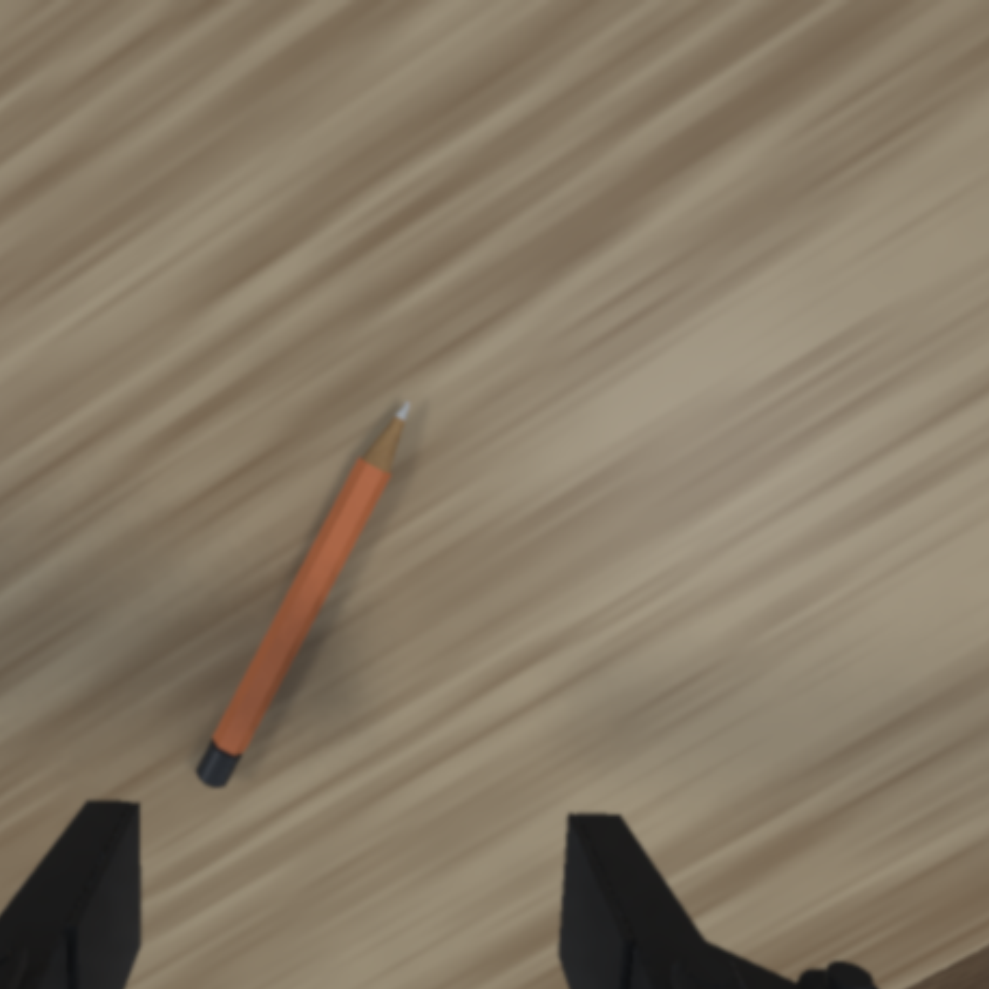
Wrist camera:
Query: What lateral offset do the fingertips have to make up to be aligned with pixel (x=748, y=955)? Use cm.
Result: right by 9.9 centimeters
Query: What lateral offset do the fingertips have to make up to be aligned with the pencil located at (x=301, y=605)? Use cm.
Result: left by 1.3 centimeters
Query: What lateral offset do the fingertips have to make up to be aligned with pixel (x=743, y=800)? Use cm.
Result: right by 9.5 centimeters
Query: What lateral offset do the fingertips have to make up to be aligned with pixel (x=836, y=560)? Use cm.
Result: right by 11.2 centimeters
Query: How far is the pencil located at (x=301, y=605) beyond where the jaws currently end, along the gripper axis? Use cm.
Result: 7.7 centimeters
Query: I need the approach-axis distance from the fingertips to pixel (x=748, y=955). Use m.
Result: 0.086 meters
